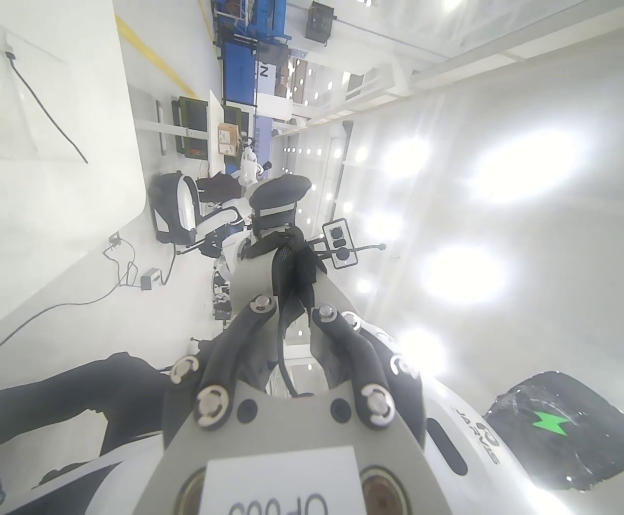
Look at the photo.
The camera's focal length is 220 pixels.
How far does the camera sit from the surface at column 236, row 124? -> Around 2455 millimetres.
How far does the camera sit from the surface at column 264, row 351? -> Around 92 millimetres.
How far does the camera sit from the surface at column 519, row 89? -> Around 3316 millimetres.
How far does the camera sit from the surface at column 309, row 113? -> Around 6027 millimetres.
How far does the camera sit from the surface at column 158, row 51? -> Around 1935 millimetres.
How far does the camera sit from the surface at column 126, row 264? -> Around 1605 millimetres.
